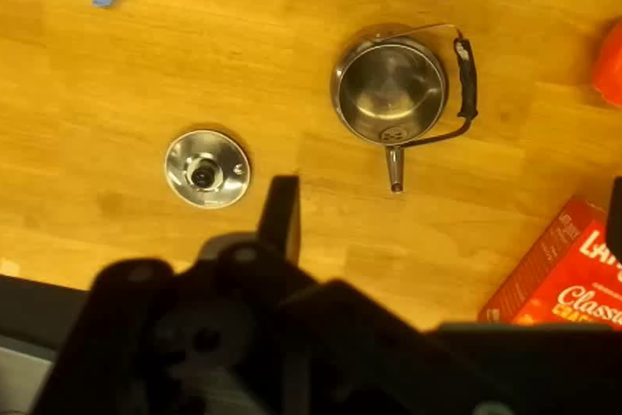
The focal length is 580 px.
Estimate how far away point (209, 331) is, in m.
0.11
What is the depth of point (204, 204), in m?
0.65
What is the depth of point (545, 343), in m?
0.09
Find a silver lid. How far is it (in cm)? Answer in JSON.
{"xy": [207, 167], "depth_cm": 63.3}
